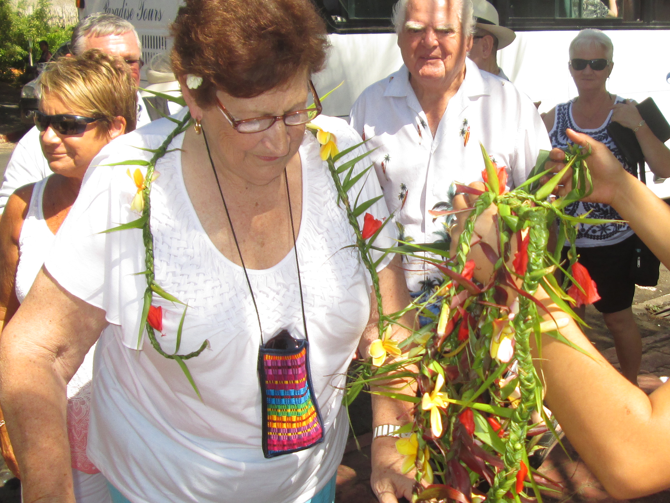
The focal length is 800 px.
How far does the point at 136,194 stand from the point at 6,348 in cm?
41

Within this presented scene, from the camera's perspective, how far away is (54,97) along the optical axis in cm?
272

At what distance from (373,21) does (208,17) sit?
5.36 meters

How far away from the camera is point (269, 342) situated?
6.04 feet

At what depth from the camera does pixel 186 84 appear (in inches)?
70.1

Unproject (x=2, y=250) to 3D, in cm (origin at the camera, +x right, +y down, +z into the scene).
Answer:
(-110, 0, 281)

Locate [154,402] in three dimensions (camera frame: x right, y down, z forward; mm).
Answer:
(-407, 342, 1891)

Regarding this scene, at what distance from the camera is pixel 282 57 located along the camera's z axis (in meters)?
1.74

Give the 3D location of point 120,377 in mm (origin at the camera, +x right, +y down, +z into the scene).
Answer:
(-495, 293, 1943)

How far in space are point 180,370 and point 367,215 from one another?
58cm

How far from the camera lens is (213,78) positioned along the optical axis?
173 centimetres

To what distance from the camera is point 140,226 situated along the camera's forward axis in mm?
1763

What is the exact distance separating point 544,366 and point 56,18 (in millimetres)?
32558

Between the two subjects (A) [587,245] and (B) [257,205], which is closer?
(B) [257,205]

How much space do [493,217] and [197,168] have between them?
2.64 ft

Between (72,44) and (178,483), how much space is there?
9.73 ft

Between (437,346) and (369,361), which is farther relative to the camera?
(369,361)

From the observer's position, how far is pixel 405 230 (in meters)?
3.28

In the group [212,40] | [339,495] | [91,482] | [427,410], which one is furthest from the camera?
[339,495]

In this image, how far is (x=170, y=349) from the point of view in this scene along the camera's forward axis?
1784mm

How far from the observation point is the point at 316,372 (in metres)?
1.93

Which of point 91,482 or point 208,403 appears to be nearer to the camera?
point 208,403

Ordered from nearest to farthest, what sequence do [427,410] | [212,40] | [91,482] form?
1. [427,410]
2. [212,40]
3. [91,482]
